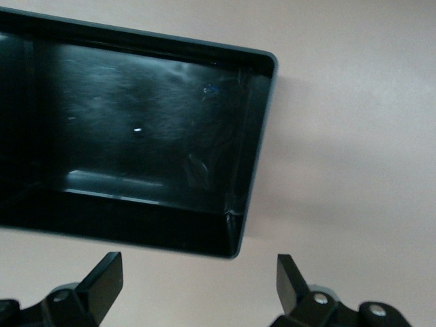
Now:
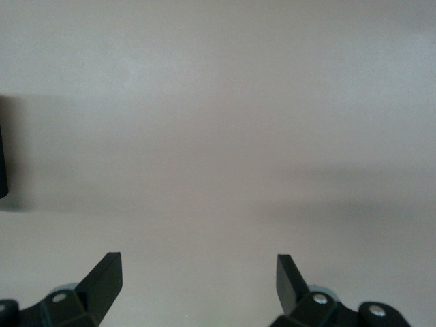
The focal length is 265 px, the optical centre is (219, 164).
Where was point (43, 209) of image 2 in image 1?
out of view
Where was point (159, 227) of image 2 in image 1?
[68, 267]
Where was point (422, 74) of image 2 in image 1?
[426, 143]
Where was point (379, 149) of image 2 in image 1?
[355, 220]
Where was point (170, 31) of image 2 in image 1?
[108, 13]
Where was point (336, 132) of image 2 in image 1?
[309, 192]
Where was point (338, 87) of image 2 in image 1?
[323, 138]
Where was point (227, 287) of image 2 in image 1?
out of view
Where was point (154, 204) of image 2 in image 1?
[64, 239]
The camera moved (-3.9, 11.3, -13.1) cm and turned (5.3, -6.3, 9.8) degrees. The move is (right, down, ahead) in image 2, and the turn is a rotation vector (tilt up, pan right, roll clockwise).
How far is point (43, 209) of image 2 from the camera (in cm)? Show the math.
Same point in image 1: out of view, so can't triangulate
Depth by eye ~ 58.5 cm
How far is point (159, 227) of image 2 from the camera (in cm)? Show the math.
Same point in image 1: (68, 267)
Lens distortion: small
Corrected for the turn = (68, 267) rotated by (-5.3, 6.3, -9.8) degrees = (120, 312)
Disparity in y = 312 - 227 = 85 px
Pixels from centre = 312 - 164 = 148 px
Depth = (focal length * move down - pixels from centre * move ahead) / disparity = (265 * 11.3 - 148 * (-13.1)) / 85 = (2994.5 - (-1938.8)) / 85 = 4933.3 / 85 = 58.0 cm
